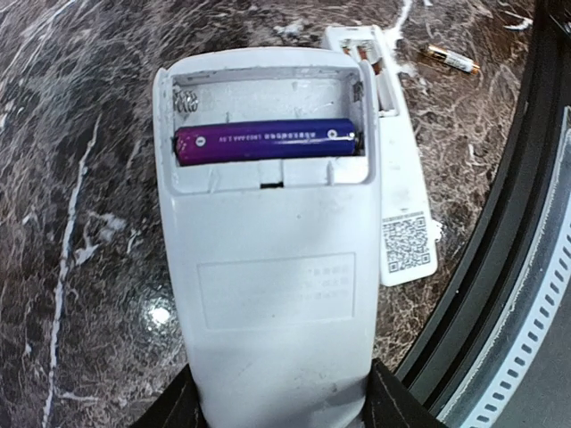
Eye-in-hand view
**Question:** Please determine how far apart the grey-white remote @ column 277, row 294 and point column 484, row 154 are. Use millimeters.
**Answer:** roughly 185 mm

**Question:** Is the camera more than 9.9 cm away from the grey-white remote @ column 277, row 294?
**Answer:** no

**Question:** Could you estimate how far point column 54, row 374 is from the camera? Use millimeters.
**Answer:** About 155 mm from the camera.

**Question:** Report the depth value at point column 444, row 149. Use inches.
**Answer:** About 6.8 in from the camera.

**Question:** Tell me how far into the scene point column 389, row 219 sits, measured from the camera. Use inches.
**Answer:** Its depth is about 5.8 in.

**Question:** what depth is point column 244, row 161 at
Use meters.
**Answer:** It's roughly 0.073 m from the lens.

